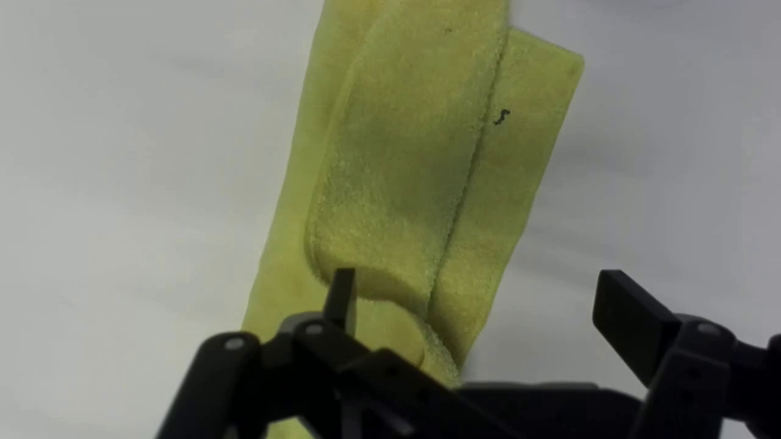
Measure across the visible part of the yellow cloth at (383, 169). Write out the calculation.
Physical span ≈ 13.4 cm
Edge pixels: (292, 147), (530, 206)
Span in the image = √((530 − 292)² + (206 − 147)²) = 245 px
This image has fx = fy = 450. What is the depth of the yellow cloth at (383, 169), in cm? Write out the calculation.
Depth = focal length × physical span ÷ span in the image = 450 × 13.4 ÷ 245 = 24.6 cm
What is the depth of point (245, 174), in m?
0.247
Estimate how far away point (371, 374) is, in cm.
9.0
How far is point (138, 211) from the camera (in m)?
0.249
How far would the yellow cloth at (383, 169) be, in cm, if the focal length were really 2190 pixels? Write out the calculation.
Depth = focal length × physical span ÷ span in the image = 2190 × 13.4 ÷ 245 = 119.8 cm
